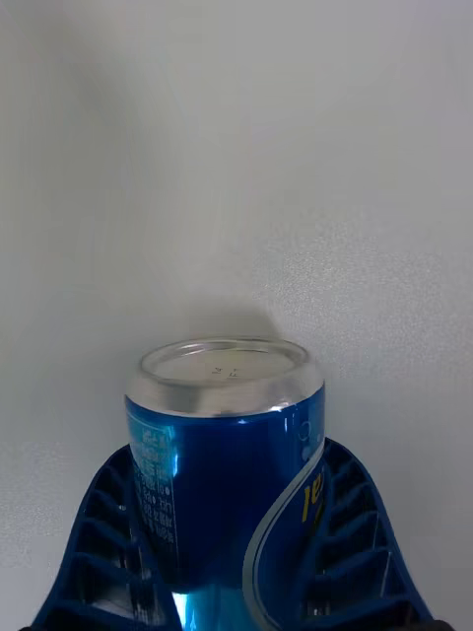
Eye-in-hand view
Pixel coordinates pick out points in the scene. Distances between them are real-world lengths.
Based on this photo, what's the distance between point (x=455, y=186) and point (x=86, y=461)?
155 mm.
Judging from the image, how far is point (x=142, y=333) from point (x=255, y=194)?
60 mm.
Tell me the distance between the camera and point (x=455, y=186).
125 mm.
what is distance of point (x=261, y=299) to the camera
130 mm.
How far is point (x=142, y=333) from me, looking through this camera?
132 mm.
